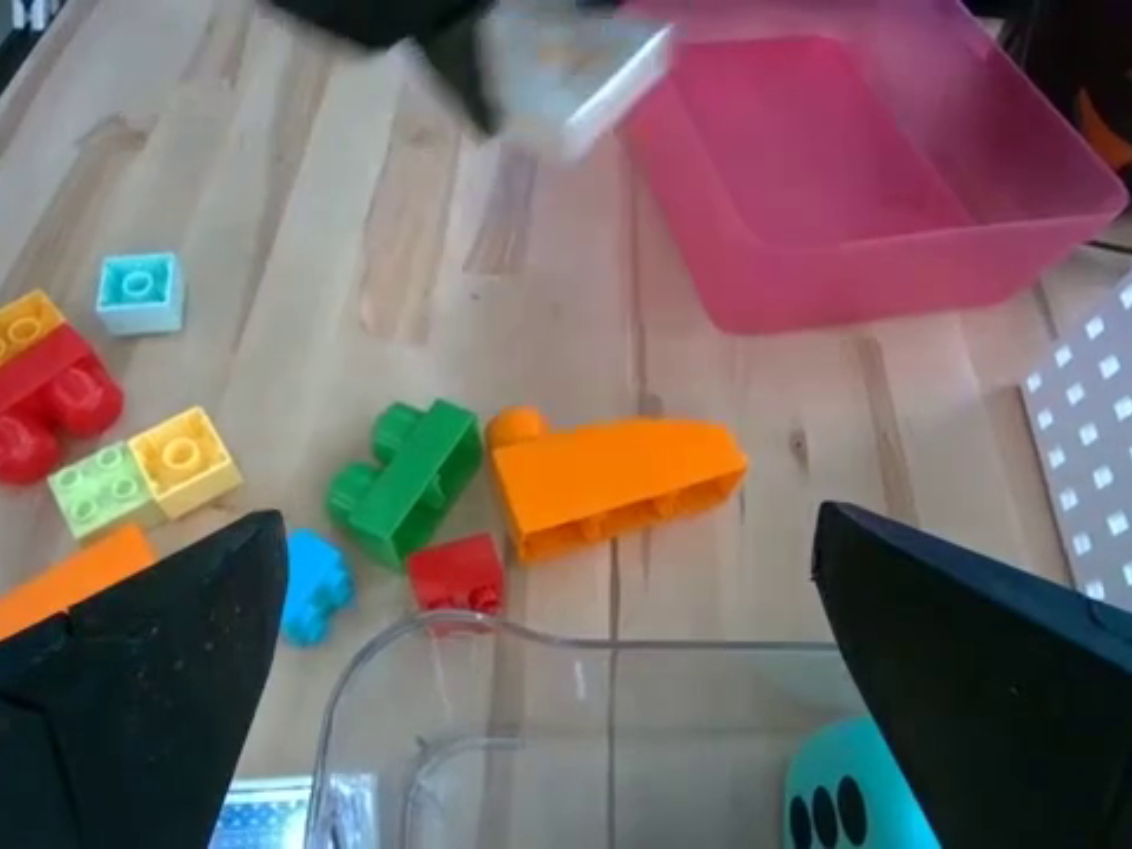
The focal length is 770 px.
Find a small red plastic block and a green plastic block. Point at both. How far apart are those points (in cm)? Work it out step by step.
Small red plastic block: at (45, 397), depth ~ 31.4 cm
Green plastic block: at (392, 498), depth ~ 28.8 cm
Gap across the image ~ 15.1 cm
Depth gap = 31.4 - 28.8 = 2.6 cm
Total distance = sqrt(gap across the image**2 + depth gap**2) = sqrt(15.1**2 + 2.6**2) = 15.3 cm
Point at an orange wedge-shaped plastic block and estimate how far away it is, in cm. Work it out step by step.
Position in the image: (597, 482)
Opposite edges: (501, 492), (725, 427)
Apparent span = sqrt((725 - 501)**2 + (492 - 427)**2) = 233 px
Physical span ~ 9.5 cm
Distance from the camera = focal length * physical span / apparent span = 770 * 9.5 / 233 = 31.4 cm
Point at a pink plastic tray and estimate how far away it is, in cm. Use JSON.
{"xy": [880, 185], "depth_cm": 43.5}
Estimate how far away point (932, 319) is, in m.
0.384
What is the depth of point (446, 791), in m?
0.264
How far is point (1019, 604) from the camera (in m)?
0.074
